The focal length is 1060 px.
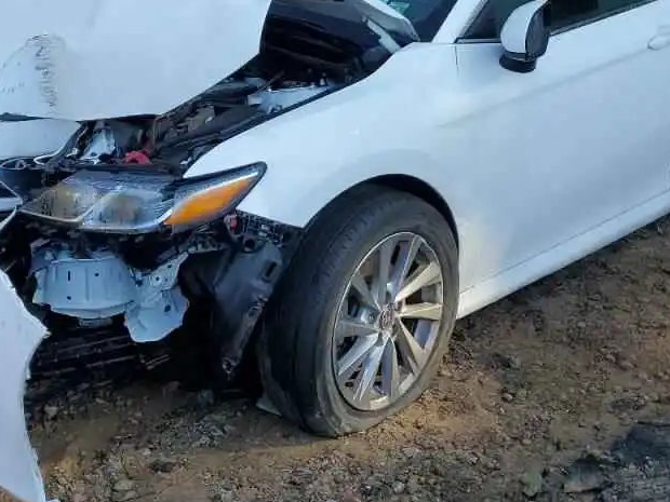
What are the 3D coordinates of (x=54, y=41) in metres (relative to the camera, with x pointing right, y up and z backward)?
(-0.82, 0.61, -3.02)

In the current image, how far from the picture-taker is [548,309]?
4.07m

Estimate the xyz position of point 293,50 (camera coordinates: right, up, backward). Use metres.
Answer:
(-0.13, 0.64, -3.36)

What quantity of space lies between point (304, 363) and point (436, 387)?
731 millimetres

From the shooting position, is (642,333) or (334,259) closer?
(334,259)

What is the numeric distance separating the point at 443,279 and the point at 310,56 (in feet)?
2.65

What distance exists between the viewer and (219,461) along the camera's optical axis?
312 cm

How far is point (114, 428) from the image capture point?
325 cm

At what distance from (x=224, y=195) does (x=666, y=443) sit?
158 centimetres

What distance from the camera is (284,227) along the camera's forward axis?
282 centimetres

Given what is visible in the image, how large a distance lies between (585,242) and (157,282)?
1753mm

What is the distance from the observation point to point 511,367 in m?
3.69

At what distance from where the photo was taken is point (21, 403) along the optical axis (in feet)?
8.41

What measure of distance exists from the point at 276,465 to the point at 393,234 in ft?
2.43

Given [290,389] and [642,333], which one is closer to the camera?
[290,389]

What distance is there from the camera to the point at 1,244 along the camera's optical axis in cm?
275

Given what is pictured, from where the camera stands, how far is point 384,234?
3.03m

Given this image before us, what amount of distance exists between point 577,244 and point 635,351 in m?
0.42

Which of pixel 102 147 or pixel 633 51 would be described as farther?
pixel 633 51

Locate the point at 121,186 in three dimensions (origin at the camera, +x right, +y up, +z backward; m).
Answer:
(-0.56, 0.17, -2.74)

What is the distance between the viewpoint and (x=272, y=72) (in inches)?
131
